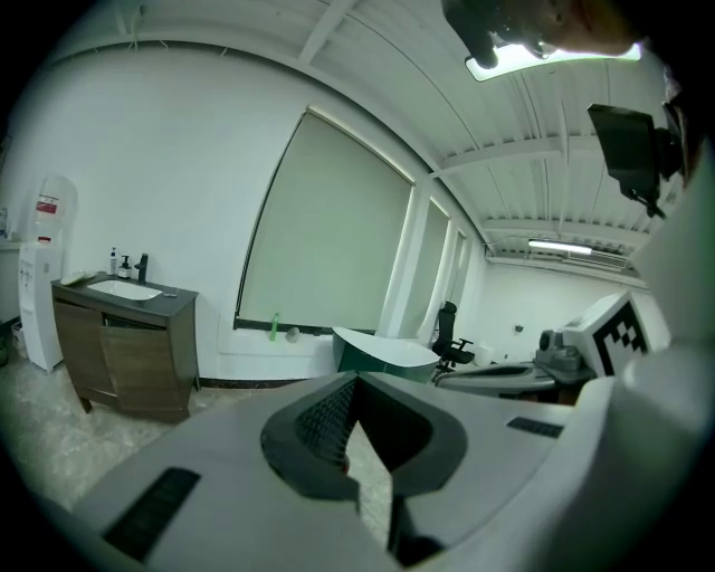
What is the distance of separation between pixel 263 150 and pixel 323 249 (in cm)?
94.2

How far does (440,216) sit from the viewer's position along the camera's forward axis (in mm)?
2344

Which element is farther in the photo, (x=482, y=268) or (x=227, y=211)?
(x=482, y=268)

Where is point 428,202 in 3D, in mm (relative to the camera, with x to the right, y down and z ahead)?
(975, -1149, 1989)

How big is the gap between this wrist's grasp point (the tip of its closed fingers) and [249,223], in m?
1.254

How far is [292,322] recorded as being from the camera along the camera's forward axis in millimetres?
1451

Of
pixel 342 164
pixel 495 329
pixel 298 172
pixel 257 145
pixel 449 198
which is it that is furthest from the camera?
pixel 495 329

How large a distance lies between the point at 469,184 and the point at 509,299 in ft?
9.383

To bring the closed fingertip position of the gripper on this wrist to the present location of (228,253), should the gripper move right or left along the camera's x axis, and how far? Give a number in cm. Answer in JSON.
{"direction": "left", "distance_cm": 84.8}

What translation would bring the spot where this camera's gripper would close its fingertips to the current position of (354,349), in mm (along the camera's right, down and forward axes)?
(-8, 339, 960)

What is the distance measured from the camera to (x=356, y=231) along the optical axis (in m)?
1.655

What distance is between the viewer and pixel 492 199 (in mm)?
2028

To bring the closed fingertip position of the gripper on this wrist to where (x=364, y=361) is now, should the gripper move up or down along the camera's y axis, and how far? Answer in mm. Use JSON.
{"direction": "down", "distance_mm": 415}

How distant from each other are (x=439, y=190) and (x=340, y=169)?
1.598m

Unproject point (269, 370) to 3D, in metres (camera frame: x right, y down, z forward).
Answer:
(-0.704, 0.673, 1.238)

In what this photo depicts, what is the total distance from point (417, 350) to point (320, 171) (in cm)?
203.0

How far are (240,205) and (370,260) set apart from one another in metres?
1.300

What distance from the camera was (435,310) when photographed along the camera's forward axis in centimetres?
250.3

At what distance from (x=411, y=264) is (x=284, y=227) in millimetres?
1464

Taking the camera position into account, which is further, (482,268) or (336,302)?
(482,268)

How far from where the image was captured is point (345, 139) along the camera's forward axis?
1372mm

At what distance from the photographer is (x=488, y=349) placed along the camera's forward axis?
288.9 cm

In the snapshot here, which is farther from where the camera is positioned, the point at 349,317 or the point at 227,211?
the point at 349,317

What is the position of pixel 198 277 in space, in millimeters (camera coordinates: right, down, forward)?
(-1022, -77, 869)

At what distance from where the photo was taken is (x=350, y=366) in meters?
1.125

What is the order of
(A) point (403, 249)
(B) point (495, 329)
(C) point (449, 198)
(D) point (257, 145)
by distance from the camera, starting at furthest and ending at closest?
1. (B) point (495, 329)
2. (C) point (449, 198)
3. (A) point (403, 249)
4. (D) point (257, 145)

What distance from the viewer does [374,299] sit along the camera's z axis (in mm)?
1950
